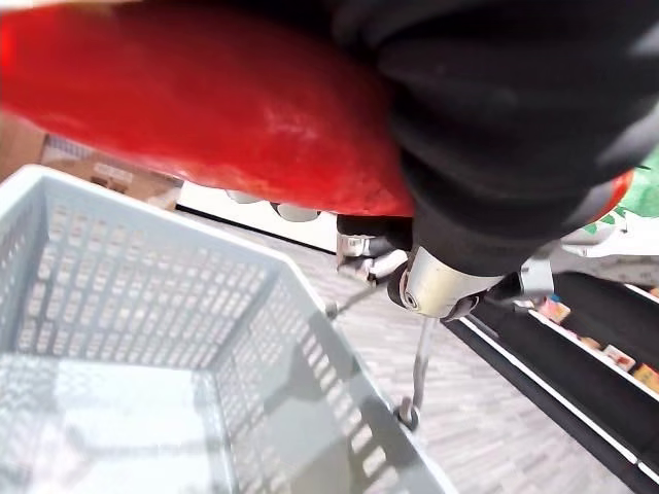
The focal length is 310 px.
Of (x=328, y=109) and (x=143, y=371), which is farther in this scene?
(x=143, y=371)

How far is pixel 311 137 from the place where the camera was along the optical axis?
8.3cm

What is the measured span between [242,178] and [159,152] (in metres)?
0.021

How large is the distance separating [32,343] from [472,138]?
0.413m

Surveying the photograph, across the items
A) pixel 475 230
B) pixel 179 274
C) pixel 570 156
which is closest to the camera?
pixel 570 156

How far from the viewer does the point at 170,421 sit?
0.336 m

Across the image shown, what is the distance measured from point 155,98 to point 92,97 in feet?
0.044

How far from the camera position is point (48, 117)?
0.072m

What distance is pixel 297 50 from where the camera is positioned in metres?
0.077

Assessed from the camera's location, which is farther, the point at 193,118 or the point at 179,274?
the point at 179,274

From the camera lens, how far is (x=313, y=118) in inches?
3.16

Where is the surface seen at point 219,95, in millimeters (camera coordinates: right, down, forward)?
(-28, -38, 73)

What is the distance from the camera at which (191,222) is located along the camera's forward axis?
12.64 inches

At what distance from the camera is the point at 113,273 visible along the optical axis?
0.305 meters

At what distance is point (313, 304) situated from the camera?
1.069 feet

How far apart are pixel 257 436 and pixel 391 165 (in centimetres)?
32.8

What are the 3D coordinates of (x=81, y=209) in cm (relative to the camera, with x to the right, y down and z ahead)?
(-22.2, -4.1, 27.0)

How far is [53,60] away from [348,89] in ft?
0.213

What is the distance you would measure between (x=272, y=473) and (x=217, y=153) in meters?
0.312

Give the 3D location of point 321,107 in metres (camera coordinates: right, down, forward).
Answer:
(-0.004, -0.038, 0.080)

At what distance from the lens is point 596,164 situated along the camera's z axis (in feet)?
0.189

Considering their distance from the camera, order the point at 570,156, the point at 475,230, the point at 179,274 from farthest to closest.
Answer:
the point at 179,274 > the point at 475,230 > the point at 570,156
